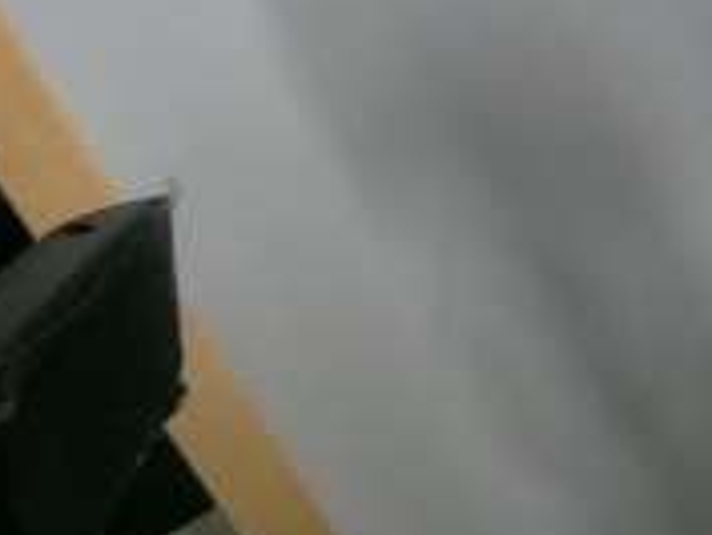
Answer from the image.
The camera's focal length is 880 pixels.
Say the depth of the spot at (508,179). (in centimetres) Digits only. 13.9
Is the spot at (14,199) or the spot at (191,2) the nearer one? spot at (191,2)
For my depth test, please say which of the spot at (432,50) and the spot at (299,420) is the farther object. spot at (299,420)
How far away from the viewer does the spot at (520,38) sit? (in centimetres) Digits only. 13.1
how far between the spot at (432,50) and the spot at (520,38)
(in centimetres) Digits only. 1.4
